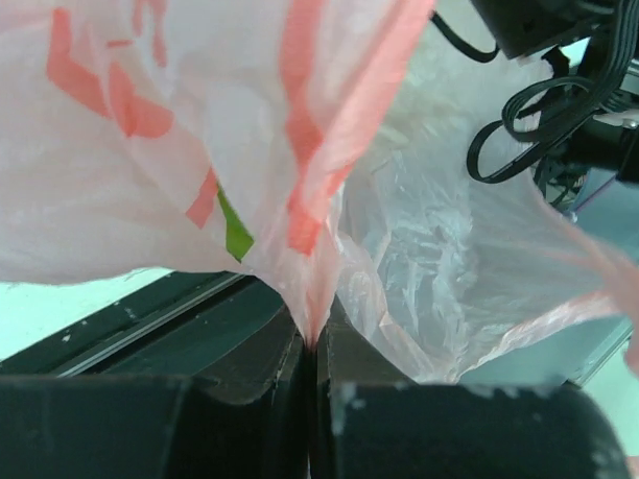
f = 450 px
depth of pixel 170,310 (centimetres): 30.0
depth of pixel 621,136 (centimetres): 44.4
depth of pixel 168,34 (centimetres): 20.9
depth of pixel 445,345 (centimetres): 33.5
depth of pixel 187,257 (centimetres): 27.2
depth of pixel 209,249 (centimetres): 27.1
